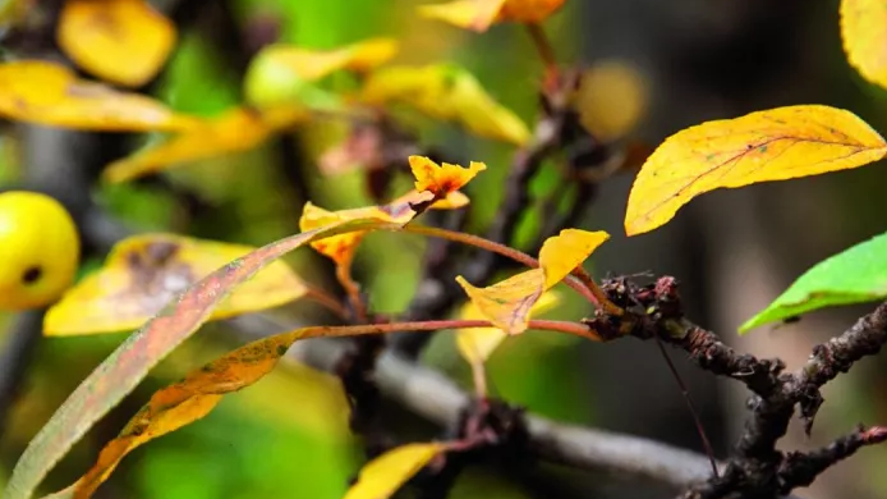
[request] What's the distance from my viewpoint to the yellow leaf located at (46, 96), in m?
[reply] Roughly 0.296 m.
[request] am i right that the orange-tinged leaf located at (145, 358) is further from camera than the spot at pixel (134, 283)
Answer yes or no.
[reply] no
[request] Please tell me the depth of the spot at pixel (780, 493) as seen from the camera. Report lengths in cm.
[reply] Somewhere near 24.2 cm.
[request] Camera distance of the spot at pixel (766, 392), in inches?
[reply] I'd estimate 9.2 in.
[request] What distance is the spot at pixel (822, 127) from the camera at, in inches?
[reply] The depth is 9.1 in.
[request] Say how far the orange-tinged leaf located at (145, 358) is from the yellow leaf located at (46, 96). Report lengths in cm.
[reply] Best guess: 9.8 cm.
